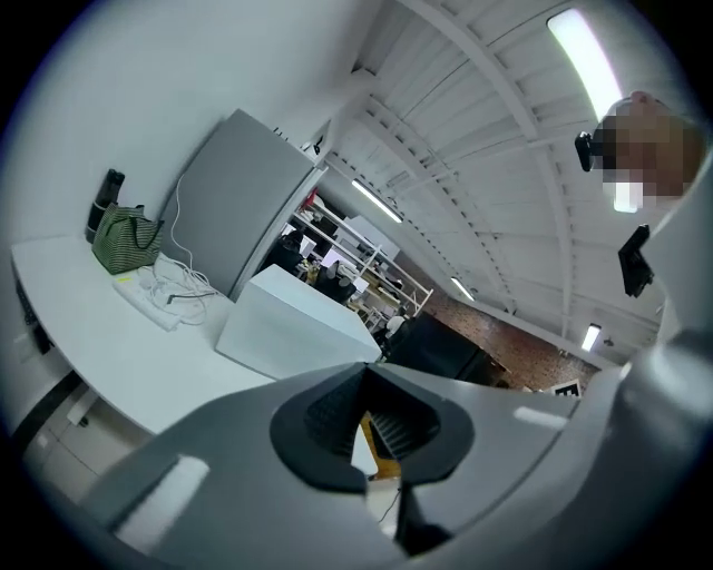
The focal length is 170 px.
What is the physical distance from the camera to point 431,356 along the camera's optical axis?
25.44 inches

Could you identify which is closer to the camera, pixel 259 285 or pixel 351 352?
pixel 259 285

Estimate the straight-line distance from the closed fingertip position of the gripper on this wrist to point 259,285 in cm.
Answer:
36.8

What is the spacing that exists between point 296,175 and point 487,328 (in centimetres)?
514.6

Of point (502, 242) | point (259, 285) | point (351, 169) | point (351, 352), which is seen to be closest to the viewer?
point (259, 285)

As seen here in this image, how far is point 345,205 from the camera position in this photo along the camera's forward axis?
13.376 feet

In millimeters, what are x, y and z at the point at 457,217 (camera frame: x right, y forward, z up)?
(1538, 2335, 1036)

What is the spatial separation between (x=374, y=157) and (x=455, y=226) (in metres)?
1.848

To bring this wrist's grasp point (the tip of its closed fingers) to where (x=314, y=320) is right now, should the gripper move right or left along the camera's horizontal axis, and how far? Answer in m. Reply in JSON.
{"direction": "left", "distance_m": 0.127}

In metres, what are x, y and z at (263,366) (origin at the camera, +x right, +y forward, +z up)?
(-0.280, 0.424, -0.245)

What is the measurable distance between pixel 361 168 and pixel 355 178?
0.530 metres

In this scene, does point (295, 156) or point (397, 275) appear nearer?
point (295, 156)

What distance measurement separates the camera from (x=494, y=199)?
5.488 ft

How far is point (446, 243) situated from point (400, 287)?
1490 millimetres

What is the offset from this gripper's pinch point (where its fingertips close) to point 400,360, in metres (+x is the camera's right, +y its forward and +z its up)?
(0.194, 0.664, -0.325)

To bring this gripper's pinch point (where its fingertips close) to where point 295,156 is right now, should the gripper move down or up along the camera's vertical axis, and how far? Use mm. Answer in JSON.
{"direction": "up", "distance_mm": 636}

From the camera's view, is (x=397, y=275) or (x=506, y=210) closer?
(x=506, y=210)

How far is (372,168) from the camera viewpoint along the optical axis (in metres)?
2.742

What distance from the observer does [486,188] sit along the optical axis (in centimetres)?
162.2

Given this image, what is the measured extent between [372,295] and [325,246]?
62.13 inches

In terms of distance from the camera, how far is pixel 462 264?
3.719 meters

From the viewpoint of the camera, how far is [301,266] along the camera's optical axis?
2.569 metres

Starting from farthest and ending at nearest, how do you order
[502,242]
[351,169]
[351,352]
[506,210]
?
[351,169] > [502,242] > [506,210] > [351,352]

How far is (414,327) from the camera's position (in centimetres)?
80.9

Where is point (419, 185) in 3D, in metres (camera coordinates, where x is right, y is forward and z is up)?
(0.851, 2.120, 1.394)

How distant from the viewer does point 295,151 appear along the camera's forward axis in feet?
2.062

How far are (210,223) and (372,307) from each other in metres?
3.523
